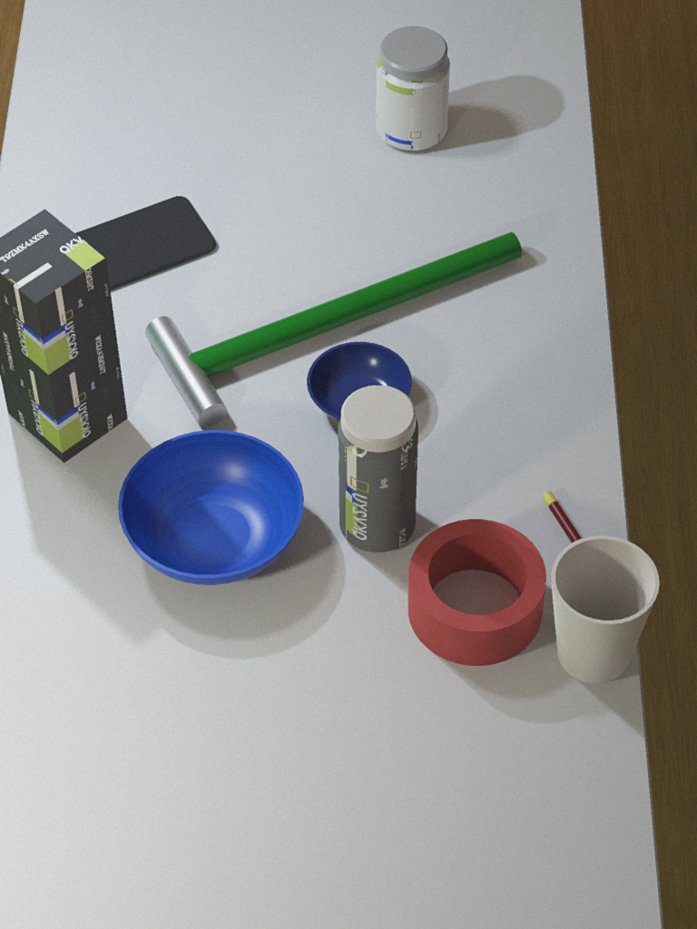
Operator: What depth does the camera see the bowl at (354, 374) at (meters)?
Robot: 1.84
Operator: Could you estimate how far the jar at (412, 88) is from the camera (meters)?
Robot: 1.95
Operator: Okay, how far behind the box at (58, 337) does pixel (93, 244) sit (meters)?
Robot: 0.25
Operator: What distance is pixel (437, 72) from the camera at (meters)?
Robot: 1.95
